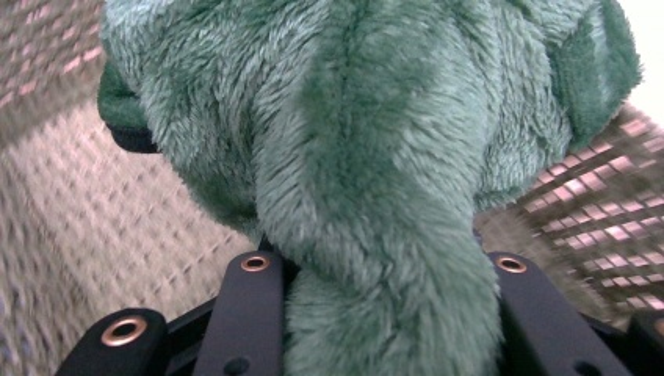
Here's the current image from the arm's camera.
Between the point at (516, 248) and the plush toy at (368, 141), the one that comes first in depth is the plush toy at (368, 141).
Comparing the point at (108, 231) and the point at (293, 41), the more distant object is the point at (108, 231).
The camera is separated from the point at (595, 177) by 17 cm.
